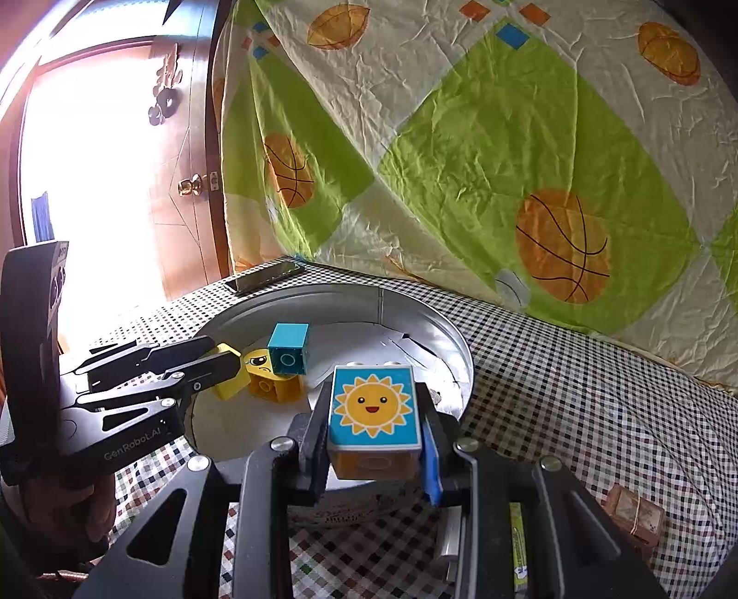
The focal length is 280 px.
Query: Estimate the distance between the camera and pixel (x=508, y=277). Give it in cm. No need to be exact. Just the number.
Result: 40
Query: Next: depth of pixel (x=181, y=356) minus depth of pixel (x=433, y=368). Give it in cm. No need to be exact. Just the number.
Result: -13
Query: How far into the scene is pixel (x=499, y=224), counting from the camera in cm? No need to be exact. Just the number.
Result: 36
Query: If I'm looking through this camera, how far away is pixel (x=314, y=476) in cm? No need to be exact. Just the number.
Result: 7
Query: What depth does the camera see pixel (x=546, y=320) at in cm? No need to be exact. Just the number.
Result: 39
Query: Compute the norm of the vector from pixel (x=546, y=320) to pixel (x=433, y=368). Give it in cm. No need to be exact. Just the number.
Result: 24
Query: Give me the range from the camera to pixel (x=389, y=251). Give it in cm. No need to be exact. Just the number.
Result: 50
